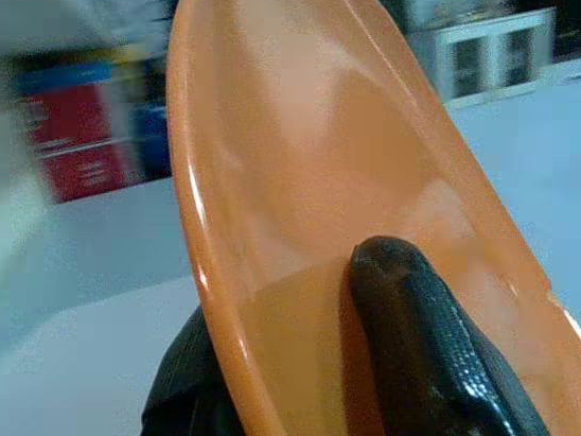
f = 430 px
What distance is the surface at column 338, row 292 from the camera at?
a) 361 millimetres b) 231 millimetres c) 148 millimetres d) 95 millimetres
d
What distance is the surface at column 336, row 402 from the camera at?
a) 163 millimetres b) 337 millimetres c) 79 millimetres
c
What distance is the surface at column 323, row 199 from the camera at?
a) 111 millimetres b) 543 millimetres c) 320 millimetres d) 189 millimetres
a
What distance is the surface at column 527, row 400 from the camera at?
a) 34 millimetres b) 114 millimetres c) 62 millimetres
c
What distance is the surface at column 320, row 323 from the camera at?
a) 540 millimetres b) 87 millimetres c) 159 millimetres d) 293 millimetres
b
